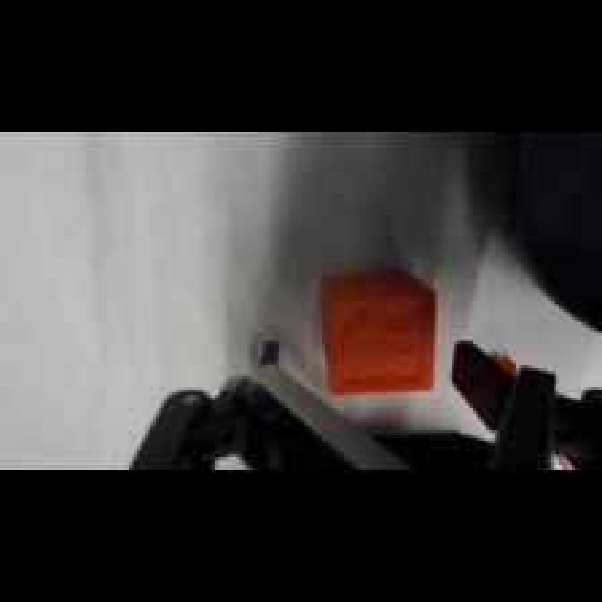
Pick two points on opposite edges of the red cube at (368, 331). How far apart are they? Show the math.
Real size ≈ 5.6 cm
Edges: (323, 331), (434, 331)
Apparent size = 434 - 323 = 111 px
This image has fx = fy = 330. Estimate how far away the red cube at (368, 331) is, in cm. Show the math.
Distance = focal length · real size / apparent size = 330 · 5.6 / 111 = 16.6 cm
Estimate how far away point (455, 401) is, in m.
0.227
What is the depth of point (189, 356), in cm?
22.3
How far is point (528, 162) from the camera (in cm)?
18.5
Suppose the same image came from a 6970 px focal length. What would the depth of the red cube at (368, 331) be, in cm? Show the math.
Distance = focal length · real size / apparent size = 6970 · 5.6 / 111 = 351.6 cm
